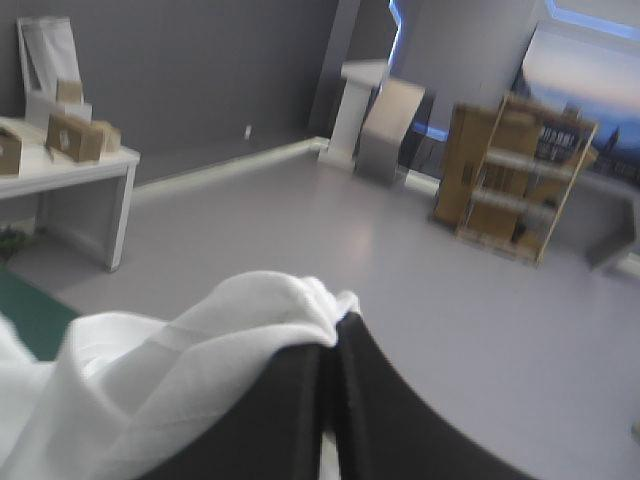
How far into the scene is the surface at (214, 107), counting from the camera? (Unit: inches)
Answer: About 153.4 in
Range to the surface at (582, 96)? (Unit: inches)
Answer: About 166.2 in
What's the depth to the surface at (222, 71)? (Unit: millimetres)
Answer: About 3813 mm
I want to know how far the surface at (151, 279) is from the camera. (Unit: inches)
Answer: About 93.6 in
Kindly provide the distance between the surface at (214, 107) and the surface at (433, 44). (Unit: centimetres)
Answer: About 233.0 cm
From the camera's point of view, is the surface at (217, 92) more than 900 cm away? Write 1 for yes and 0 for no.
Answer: 0
